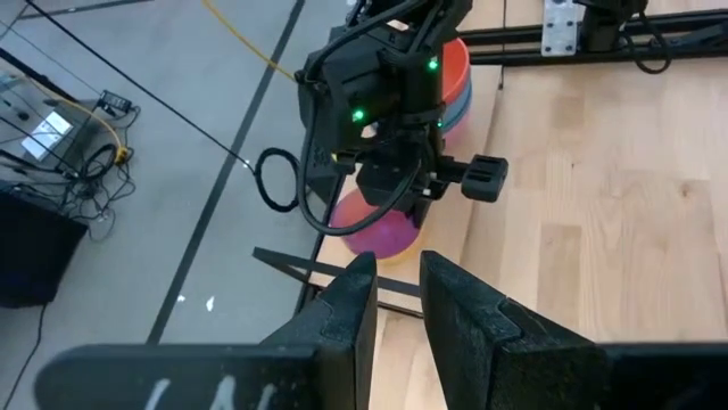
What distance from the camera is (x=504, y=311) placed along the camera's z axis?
0.224ft

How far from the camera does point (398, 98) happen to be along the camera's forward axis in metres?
0.298

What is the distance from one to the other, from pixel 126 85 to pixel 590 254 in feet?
10.036

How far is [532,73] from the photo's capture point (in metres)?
0.616

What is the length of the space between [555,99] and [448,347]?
0.611 m

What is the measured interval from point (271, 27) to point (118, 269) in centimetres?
170.3

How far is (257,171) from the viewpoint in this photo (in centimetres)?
146.1

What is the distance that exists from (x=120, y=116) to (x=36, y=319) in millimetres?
1296

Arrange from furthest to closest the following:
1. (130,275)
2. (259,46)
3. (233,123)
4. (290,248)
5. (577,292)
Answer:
1. (259,46)
2. (233,123)
3. (130,275)
4. (290,248)
5. (577,292)

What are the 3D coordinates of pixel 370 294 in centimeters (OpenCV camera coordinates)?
(0.1, 1.9, 8.2)

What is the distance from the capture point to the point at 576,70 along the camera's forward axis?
59.3 cm

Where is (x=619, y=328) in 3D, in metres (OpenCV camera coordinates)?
(0.292, 0.138, 0.422)

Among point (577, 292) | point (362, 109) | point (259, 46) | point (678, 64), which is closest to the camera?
point (362, 109)

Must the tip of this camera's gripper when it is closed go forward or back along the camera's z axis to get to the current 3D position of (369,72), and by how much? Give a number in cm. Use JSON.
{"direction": "forward", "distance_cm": 16.1}

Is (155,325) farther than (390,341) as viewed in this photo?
Yes

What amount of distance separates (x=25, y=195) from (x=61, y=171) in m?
0.368

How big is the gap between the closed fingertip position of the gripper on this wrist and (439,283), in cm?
2.7

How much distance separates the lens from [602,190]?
498mm

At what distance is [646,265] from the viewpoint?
443 mm

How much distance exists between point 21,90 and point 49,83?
2.085ft

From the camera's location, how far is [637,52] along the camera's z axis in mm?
554

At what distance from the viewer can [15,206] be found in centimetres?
175.4

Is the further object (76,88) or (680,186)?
(76,88)

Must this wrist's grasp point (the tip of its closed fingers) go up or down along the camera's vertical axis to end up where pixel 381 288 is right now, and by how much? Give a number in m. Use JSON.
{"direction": "down", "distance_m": 0.087}

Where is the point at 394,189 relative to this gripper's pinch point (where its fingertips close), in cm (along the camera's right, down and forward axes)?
(1.4, -3.6, 21.3)

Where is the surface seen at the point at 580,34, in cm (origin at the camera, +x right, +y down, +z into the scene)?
(34.2, -27.8, 58.2)
